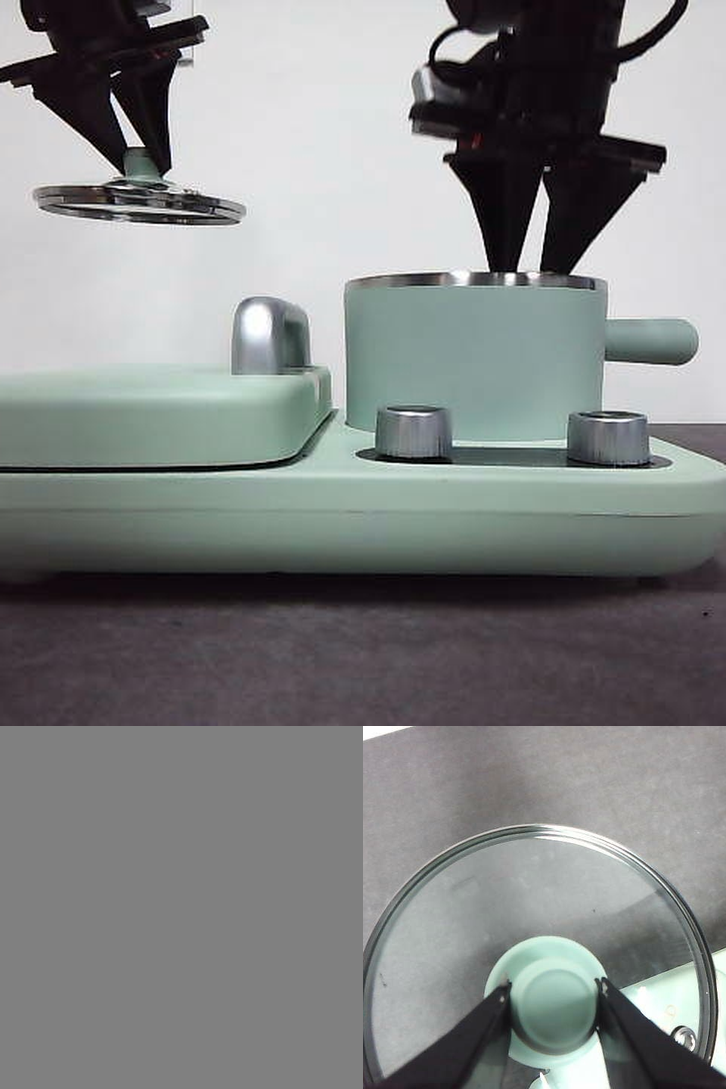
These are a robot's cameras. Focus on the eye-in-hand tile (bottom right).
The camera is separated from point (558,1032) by 10.4 cm.
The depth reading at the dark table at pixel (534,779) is 41.4 cm.
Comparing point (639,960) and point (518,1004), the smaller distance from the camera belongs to point (518,1004).
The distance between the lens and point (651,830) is 40.2 cm.
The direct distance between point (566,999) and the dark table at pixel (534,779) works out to 35.8 cm.
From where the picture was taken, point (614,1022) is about 9.1 cm away.
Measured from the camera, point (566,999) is 10.7 cm away.
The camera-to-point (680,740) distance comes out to 43.1 cm.
